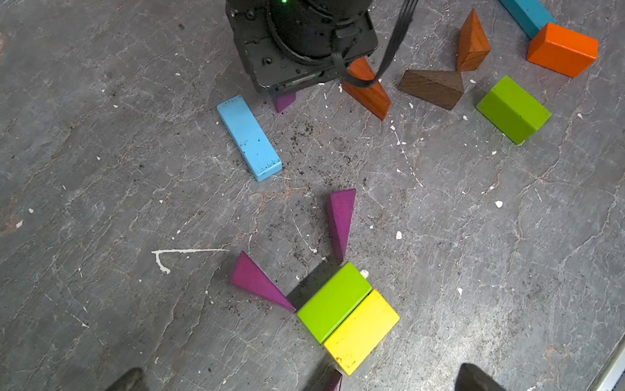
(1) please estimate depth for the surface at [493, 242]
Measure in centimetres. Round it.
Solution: 31
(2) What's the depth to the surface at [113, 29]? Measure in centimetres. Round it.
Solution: 36
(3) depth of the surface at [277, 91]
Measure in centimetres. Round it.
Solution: 24
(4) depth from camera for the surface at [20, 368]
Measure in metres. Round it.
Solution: 0.23
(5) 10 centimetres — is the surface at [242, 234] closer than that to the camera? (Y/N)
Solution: N
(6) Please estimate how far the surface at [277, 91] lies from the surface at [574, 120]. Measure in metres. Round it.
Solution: 0.35
